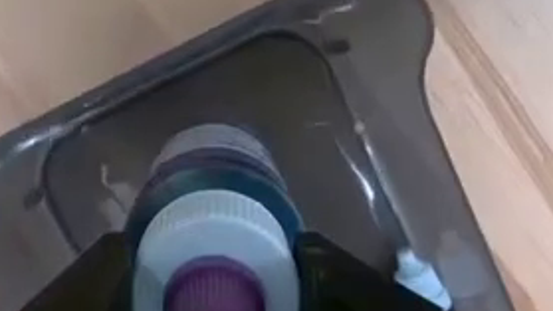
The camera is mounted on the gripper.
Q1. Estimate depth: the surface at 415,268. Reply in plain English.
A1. 266 mm or so.

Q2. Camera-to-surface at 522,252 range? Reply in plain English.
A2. 283 mm or so.

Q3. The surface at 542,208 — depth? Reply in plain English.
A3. About 282 mm from the camera.

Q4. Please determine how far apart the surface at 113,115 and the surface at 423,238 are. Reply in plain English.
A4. approx 132 mm

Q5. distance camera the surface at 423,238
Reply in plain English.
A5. Maybe 273 mm.

